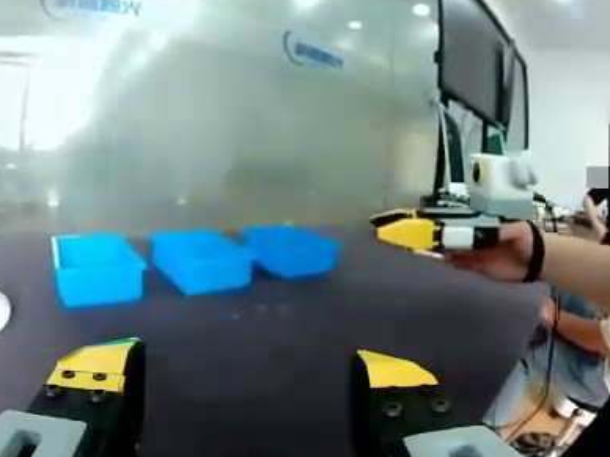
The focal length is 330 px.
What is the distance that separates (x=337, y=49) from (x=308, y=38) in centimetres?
12.3

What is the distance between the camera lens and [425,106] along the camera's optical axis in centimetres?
136.9

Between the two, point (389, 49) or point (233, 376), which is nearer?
point (233, 376)

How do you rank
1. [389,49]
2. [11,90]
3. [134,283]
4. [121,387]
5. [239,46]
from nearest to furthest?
[121,387] → [134,283] → [11,90] → [239,46] → [389,49]

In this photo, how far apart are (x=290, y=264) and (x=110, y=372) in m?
0.47

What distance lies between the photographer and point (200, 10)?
64.4 centimetres

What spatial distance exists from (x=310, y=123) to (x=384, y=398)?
0.94 meters

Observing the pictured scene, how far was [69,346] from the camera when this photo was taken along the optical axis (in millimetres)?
254

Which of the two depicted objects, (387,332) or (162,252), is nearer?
(387,332)

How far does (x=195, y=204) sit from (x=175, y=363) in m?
0.54

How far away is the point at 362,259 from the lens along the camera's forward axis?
2.334 ft

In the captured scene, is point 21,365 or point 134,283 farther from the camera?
point 134,283

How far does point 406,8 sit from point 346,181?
85.1 cm

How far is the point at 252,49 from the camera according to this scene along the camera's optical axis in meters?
0.77

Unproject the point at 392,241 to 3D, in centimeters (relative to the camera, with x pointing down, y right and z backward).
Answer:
(1.3, 8.7, -32.3)

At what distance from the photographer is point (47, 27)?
1.407 ft

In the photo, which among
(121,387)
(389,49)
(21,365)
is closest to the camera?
(121,387)

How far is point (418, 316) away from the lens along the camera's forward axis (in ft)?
1.48

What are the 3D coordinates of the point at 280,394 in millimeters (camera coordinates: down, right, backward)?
(144, -16, -262)

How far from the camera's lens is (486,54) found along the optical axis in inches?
35.54

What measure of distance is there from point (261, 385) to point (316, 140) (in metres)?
0.82

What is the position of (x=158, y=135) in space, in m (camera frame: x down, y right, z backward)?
(-0.205, -0.321, -0.663)

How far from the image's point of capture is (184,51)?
650 millimetres
